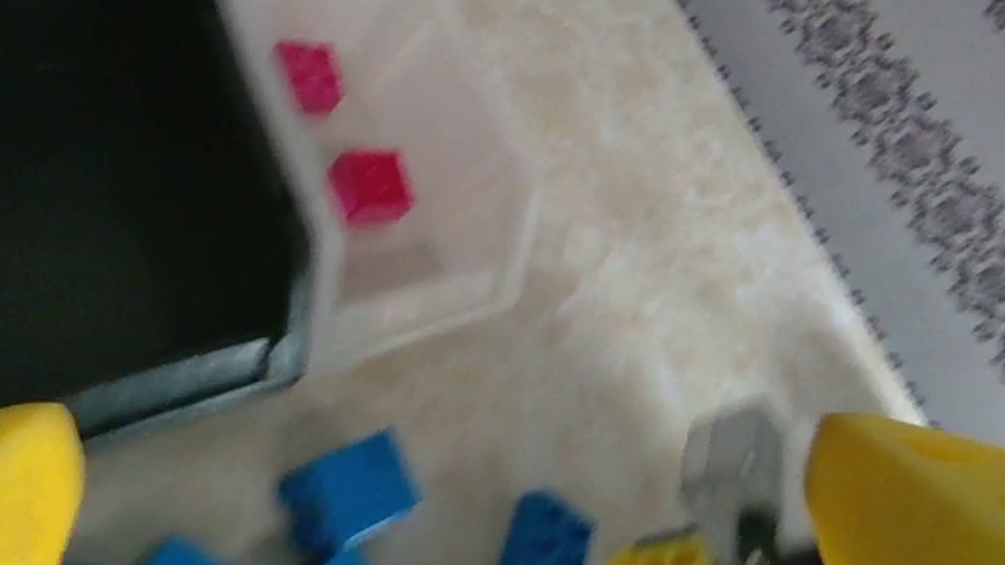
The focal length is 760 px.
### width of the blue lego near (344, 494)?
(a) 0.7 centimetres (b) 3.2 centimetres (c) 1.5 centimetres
(b)

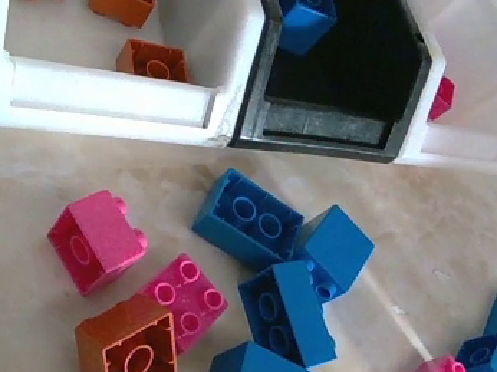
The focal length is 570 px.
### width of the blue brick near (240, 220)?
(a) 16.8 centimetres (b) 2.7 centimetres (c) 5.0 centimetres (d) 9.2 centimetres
(c)

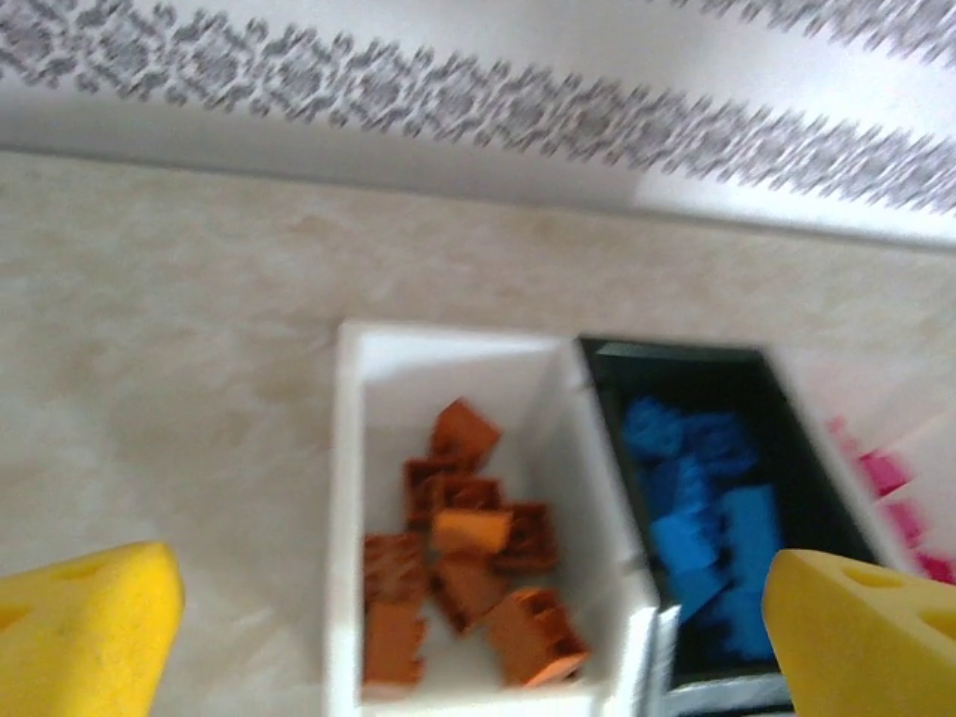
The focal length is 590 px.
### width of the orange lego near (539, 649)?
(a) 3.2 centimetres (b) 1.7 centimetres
(a)

